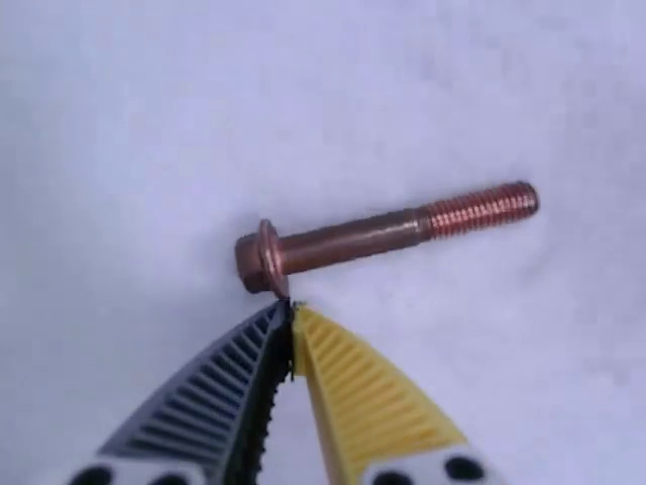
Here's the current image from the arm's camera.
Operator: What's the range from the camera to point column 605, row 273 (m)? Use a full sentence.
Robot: Point column 605, row 273 lies at roughly 0.117 m from the camera.
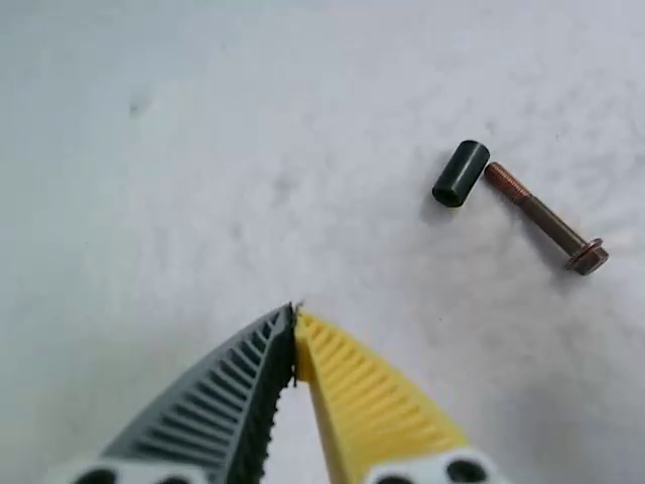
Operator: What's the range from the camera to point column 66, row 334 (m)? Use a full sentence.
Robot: Point column 66, row 334 lies at roughly 0.227 m from the camera.
